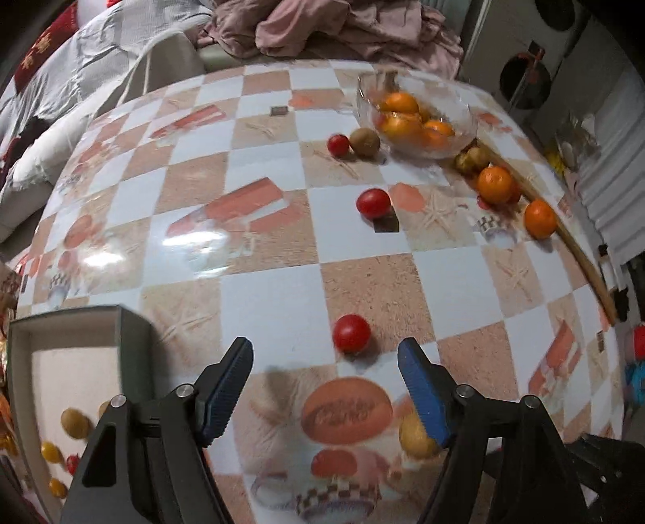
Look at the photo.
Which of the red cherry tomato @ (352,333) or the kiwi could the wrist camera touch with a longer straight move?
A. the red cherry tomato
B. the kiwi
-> B.
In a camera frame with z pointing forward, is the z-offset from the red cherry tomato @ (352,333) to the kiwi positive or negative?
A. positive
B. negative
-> A.
